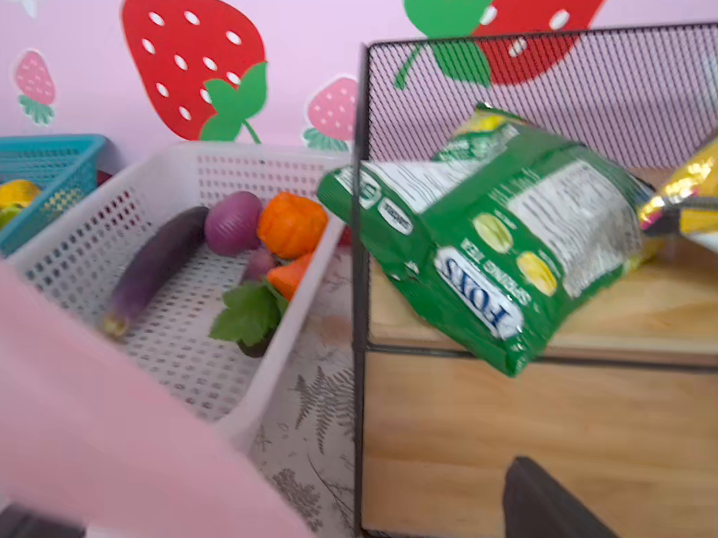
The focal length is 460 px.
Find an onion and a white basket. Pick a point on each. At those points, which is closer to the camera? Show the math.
Onion: pixel (234, 216), depth ≈ 49.8 cm
White basket: pixel (71, 261), depth ≈ 43.6 cm
Comparison: 43.6 < 49.8
Closer to the camera: white basket
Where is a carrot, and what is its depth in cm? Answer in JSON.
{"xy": [284, 276], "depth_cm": 39.9}
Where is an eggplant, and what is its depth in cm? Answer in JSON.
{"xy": [175, 242], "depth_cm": 50.6}
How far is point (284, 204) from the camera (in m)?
0.482
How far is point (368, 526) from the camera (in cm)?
28.9
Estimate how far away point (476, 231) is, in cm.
19.8
